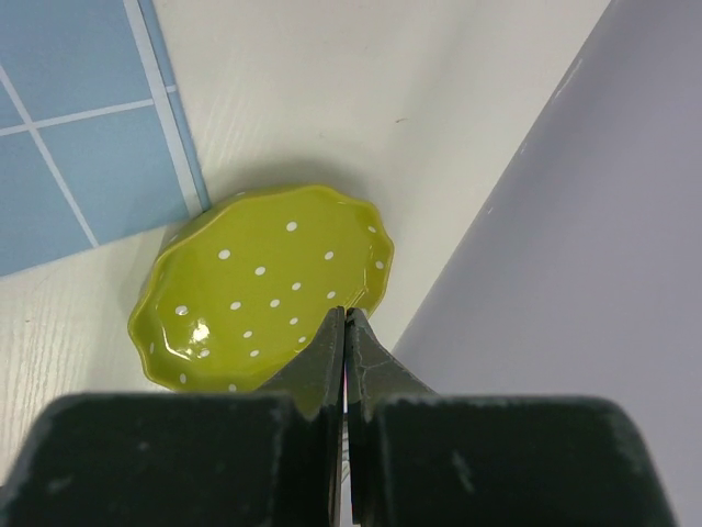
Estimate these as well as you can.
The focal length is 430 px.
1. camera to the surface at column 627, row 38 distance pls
0.381 meters
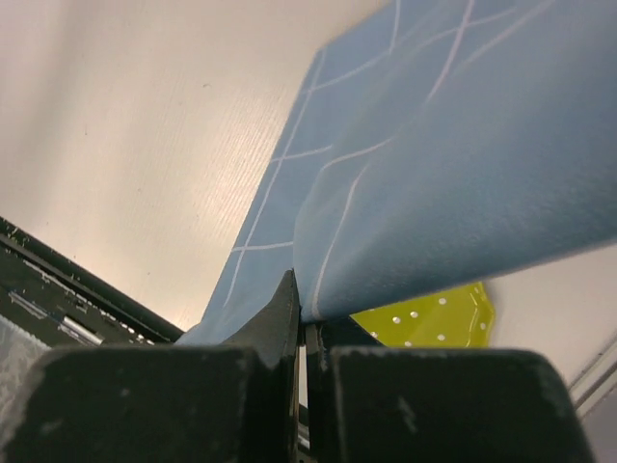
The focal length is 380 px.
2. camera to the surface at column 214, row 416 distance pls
0.031 meters
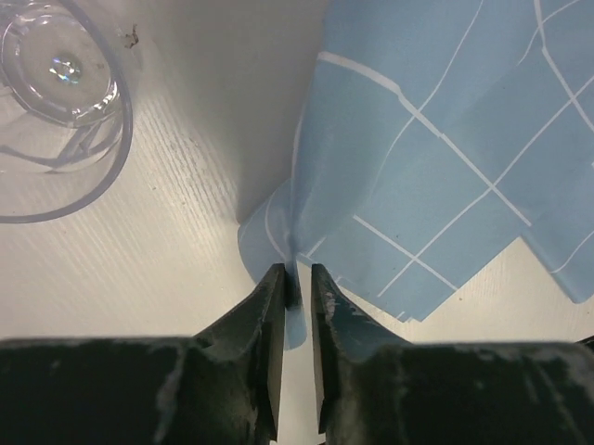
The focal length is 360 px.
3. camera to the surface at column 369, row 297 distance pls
0.310 meters
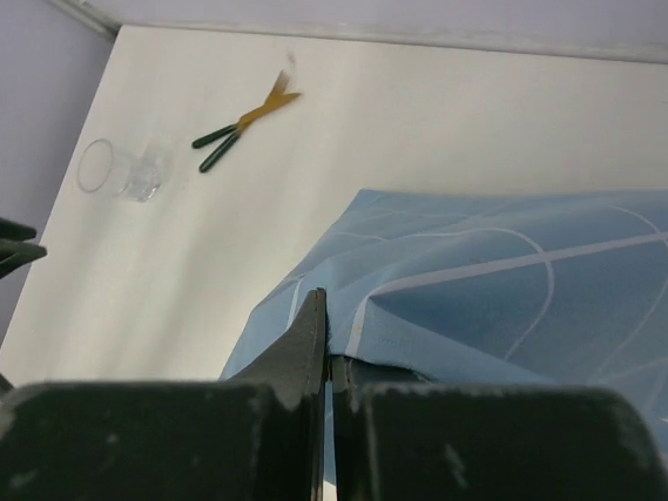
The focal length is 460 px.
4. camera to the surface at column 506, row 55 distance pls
0.486 meters
